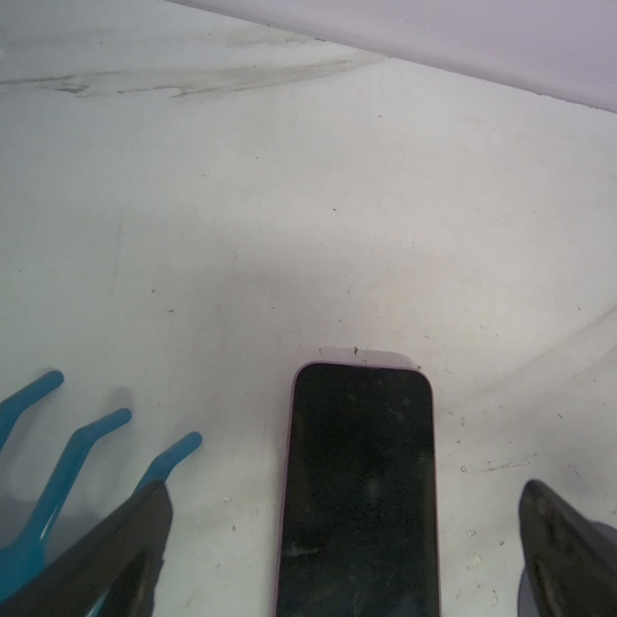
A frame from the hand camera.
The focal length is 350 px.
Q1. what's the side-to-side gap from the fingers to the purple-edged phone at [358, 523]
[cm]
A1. right 0.4 centimeters

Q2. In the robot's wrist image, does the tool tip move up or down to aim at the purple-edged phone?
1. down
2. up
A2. 1

